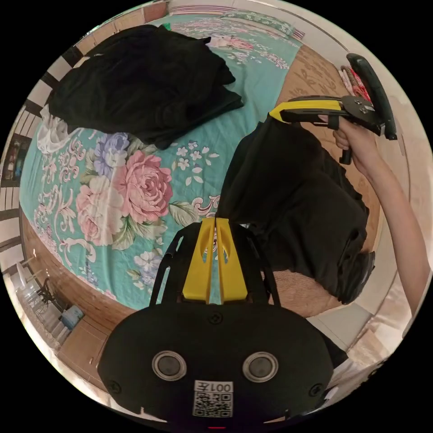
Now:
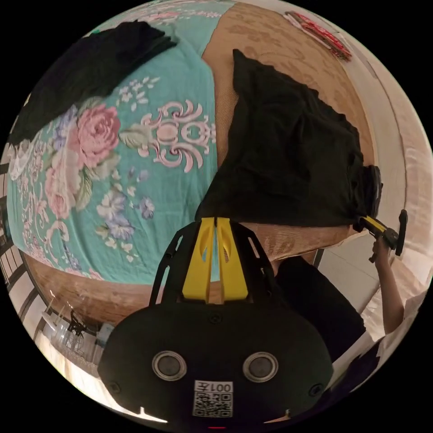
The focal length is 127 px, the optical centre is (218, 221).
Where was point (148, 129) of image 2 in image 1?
[197, 213]
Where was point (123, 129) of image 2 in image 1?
[174, 202]
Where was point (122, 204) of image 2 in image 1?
[159, 264]
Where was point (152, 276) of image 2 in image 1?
hidden
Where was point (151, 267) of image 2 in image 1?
hidden
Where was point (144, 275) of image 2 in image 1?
hidden
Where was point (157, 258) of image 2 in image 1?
hidden
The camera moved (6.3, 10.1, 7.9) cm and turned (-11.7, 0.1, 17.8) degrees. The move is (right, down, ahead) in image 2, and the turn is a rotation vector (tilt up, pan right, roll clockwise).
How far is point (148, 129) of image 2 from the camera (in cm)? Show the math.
In image 1: (197, 213)
Lens distortion: too large to triangulate
Estimated depth ≈ 15.7 cm
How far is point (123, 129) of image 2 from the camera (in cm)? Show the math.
In image 1: (174, 202)
Lens distortion: too large to triangulate
Estimated depth ≈ 14.5 cm
